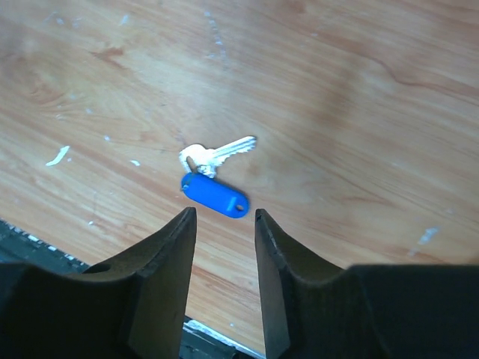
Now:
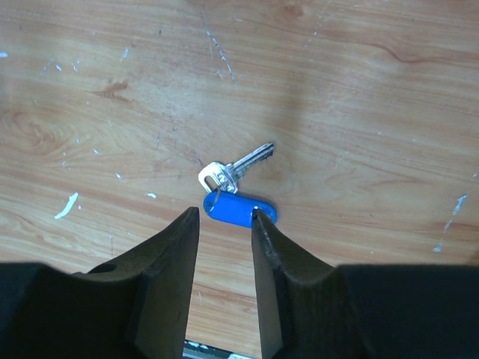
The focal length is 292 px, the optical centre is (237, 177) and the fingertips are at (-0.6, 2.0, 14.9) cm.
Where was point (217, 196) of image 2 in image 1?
[195, 177]
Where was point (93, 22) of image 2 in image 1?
out of view
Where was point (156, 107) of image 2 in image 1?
[148, 79]
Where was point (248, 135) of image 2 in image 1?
[233, 125]
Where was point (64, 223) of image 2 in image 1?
[54, 171]
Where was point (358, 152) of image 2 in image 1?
[337, 164]
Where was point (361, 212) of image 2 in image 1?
[331, 222]
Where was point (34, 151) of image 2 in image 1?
[32, 98]
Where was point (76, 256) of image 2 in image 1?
[63, 203]
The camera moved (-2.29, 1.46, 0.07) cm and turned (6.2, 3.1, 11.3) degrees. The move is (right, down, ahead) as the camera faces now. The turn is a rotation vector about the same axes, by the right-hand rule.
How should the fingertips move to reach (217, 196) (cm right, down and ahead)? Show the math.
Same point in image 1: (195, 177)
Lens distortion: small
Without the rotation = (195, 177) rotated by (-6.2, -3.1, -11.3) degrees = (182, 219)
Shift in x = 182 − 217 = -35 px
Pixels from centre = 182 − 237 = -55 px
Depth = (focal length × move right − pixels from centre × move ahead) / shift = (292 × (-2.29) − (-55) × 0.07) / (-35) = (-668.68 − (-3.85)) / (-35) = -664.83 / (-35) = 19.0 cm
Right of the camera = (x − centre x) × depth / focal length = (217 − 237) × 19.0 / 292 = -1.3 cm
Down from the camera = (y − centre y) × depth / focal length = (196 − 177) × 19.0 / 292 = 1.2 cm
Offset = (right, down, depth) − fingertips = (-1.3, 1.2, 19.0) − (-0.6, 2.0, 14.9) = (-0.7, -0.8, 4.1) cm
Between the fingers? no
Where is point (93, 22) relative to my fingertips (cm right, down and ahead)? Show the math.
Same point in image 1: out of view, so can't triangulate
Depth by eye ≈ 16.1 cm
Right of the camera ≈ -8.0 cm
Down from the camera ≈ -8.7 cm
Offset = (right, down, depth) − fingertips = (-8.0, -8.7, 16.1) − (-0.6, 2.0, 14.9) = (-7.4, -10.7, 1.2) cm
Between the fingers? no
